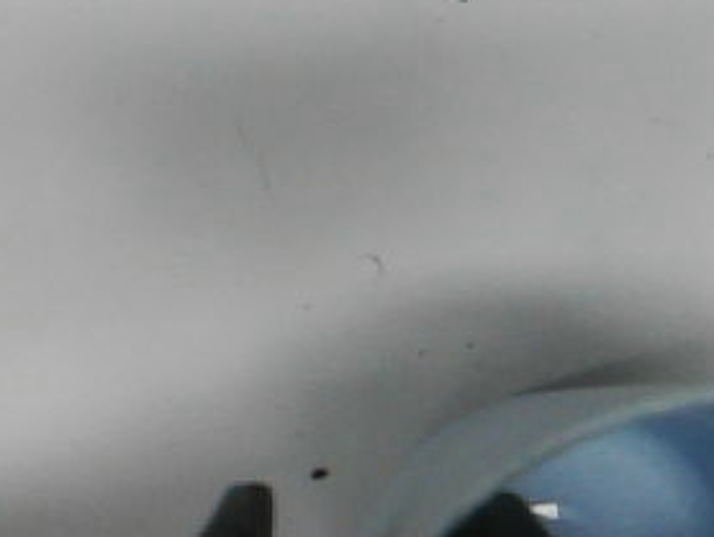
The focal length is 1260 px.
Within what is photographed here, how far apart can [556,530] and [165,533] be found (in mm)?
55

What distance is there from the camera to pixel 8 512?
175mm

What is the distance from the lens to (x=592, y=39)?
180 mm

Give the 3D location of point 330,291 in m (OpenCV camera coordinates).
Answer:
(-0.004, 0.003, 0.178)

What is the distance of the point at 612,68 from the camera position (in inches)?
7.09

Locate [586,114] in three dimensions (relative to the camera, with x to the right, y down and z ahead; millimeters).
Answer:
(33, -22, 180)

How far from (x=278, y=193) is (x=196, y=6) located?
2.8cm

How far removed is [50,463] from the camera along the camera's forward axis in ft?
0.57

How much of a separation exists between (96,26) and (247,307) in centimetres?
4.4

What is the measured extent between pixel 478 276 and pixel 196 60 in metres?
0.05

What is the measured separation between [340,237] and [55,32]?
4.8cm

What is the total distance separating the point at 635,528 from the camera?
178 millimetres

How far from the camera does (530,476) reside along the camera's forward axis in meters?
0.17

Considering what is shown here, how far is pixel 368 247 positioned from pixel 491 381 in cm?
2.6

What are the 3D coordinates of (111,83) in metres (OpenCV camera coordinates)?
(-0.034, -0.026, 0.176)

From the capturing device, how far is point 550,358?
17.9 centimetres

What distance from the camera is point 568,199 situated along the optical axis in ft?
0.59

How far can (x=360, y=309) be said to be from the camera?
0.18 meters
